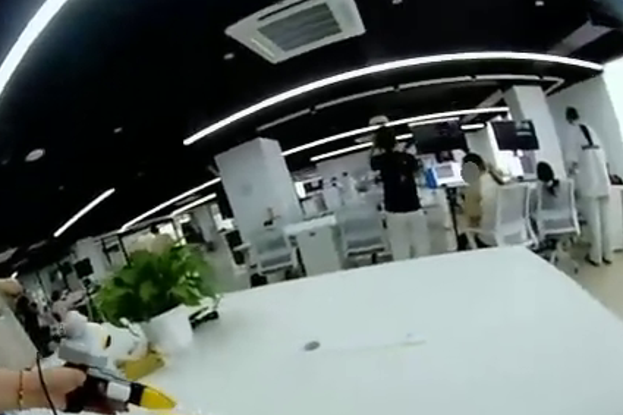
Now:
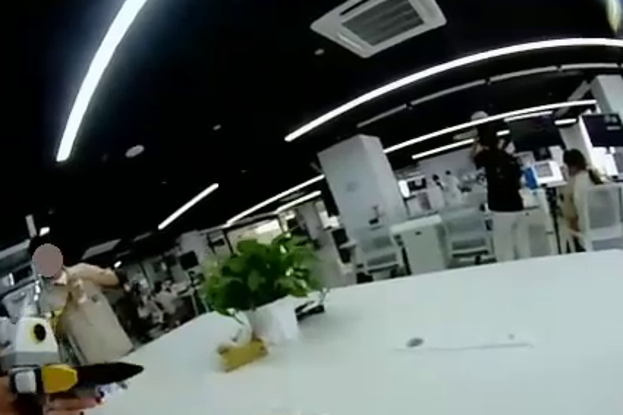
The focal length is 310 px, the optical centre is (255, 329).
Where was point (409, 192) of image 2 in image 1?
[305, 193]
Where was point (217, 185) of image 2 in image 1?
[114, 190]
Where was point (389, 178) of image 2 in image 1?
[285, 180]
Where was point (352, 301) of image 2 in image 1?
[246, 306]
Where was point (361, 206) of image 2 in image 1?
[256, 208]
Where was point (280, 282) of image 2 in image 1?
[173, 291]
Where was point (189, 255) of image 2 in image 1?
[84, 263]
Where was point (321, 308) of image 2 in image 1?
[215, 314]
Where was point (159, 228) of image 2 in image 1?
[54, 235]
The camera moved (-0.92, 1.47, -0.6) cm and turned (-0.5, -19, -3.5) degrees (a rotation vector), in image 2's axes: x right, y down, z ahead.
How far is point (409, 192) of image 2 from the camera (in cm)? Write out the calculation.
Same point in image 1: (305, 193)
Lens distortion: too large to triangulate
Estimated depth ≈ 497.6 cm
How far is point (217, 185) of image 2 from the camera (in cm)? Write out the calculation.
Same point in image 1: (114, 190)
Lens distortion: too large to triangulate
Estimated depth ≈ 508.8 cm
